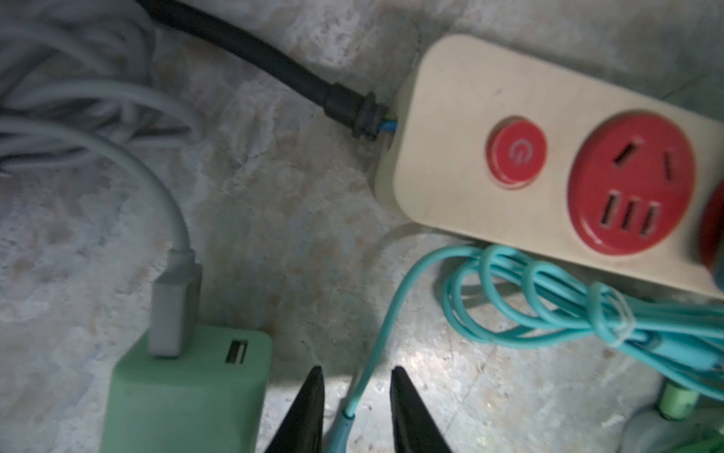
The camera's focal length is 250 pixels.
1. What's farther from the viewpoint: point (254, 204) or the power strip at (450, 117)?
Point (254, 204).
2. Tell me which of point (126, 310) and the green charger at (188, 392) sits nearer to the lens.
The green charger at (188, 392).
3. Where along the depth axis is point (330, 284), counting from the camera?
~0.102 m.
